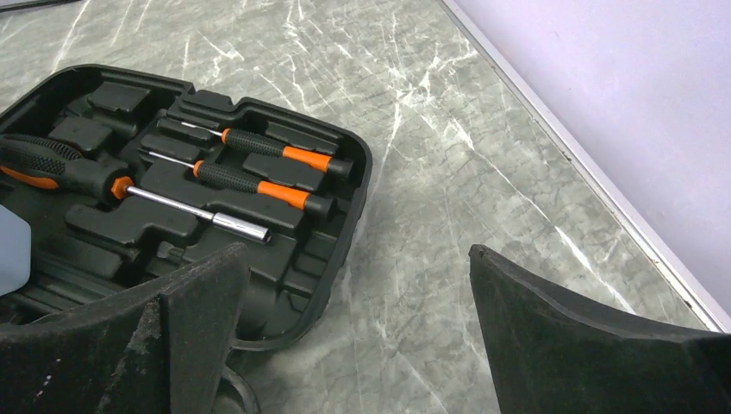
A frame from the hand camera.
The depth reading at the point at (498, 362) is 116 mm.
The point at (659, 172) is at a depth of 252 mm.
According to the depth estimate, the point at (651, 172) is 257 mm from the camera.
